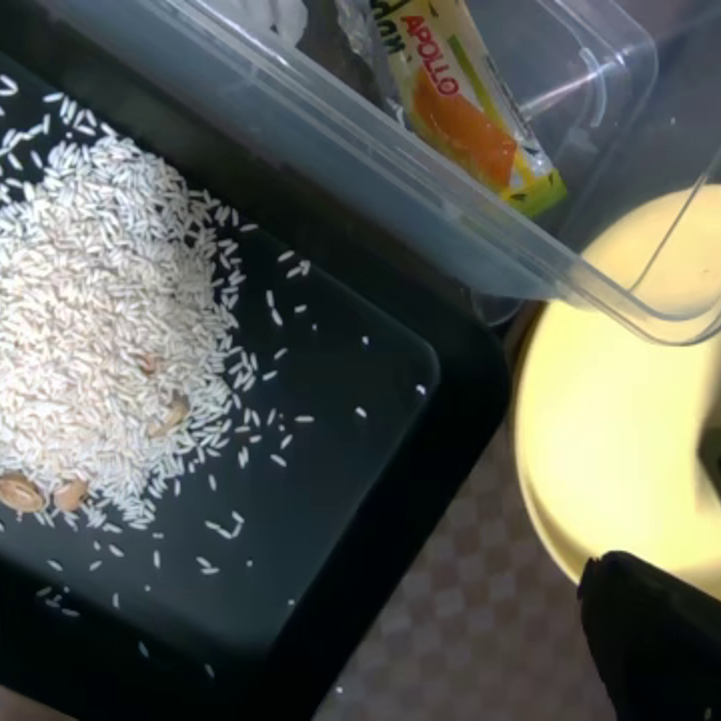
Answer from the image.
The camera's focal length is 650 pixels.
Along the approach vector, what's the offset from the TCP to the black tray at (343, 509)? About 0.143 metres
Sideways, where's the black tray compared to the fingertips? 0.025 metres right
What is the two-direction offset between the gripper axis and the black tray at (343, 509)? 0.025 metres right / 0.100 metres down
